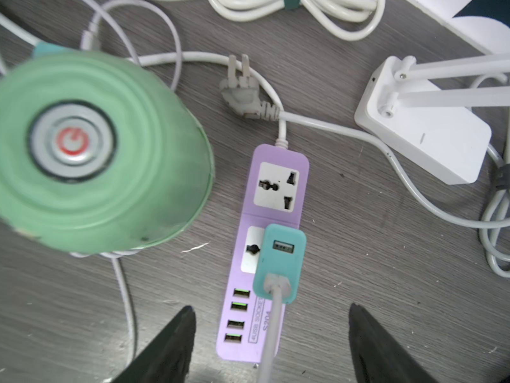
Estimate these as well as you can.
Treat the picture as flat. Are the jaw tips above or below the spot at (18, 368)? Above.
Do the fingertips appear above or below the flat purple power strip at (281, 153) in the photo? Below.
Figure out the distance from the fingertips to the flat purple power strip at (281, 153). Approximately 11.1 centimetres.
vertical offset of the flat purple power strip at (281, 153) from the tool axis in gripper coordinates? Up by 3.7 centimetres.
